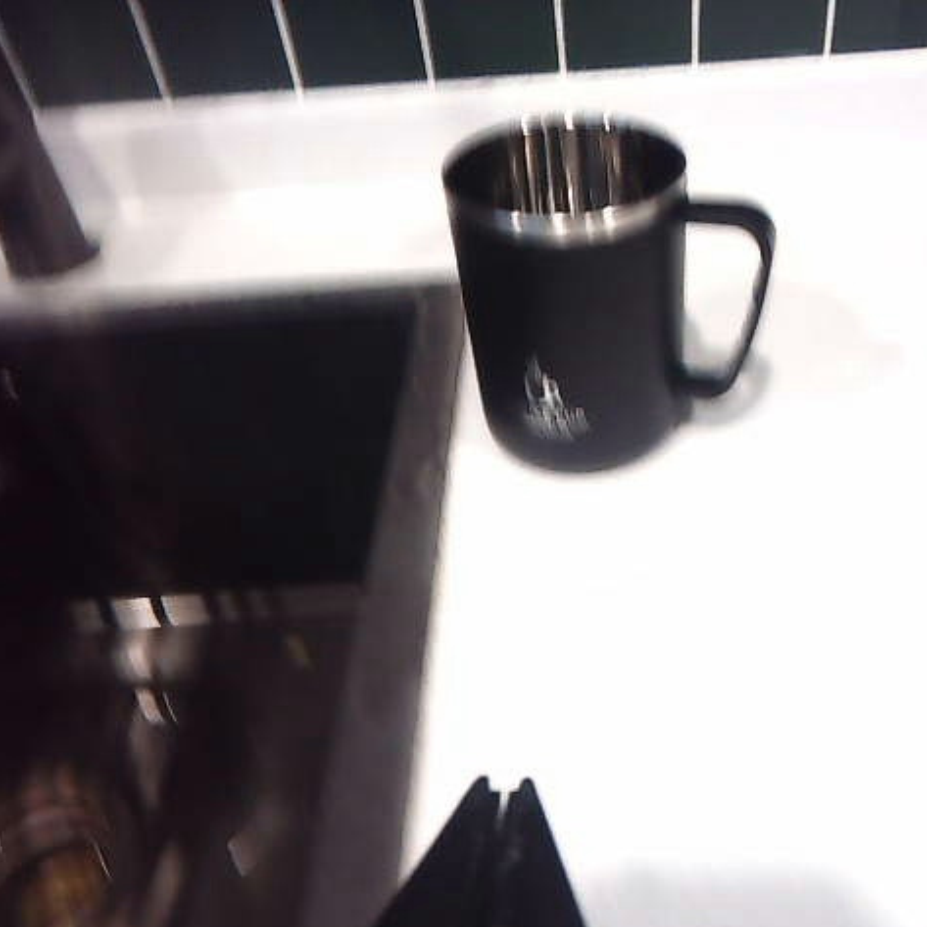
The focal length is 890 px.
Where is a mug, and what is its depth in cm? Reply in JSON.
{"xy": [583, 294], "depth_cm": 29.2}
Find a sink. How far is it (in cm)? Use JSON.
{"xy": [196, 451], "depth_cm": 49.8}
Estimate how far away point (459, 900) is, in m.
0.078
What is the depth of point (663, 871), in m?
0.233
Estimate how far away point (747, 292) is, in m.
0.444
